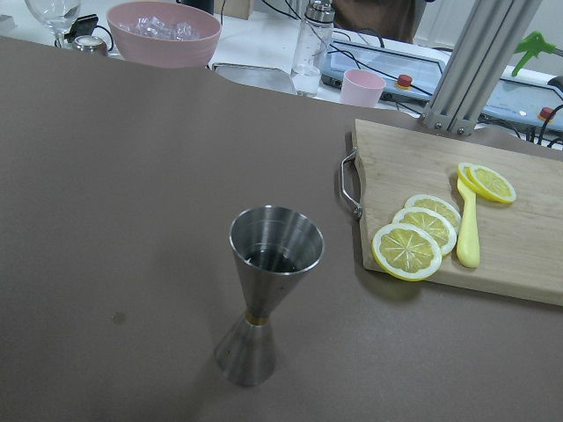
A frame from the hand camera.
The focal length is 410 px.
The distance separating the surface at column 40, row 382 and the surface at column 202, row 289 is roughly 11.7 centimeters.
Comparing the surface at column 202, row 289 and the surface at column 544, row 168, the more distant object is the surface at column 544, row 168.
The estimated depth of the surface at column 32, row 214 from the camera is 33.7 centimeters.
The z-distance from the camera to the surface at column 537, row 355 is 32.0 centimeters.
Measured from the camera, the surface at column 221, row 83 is 56.2 centimeters away.
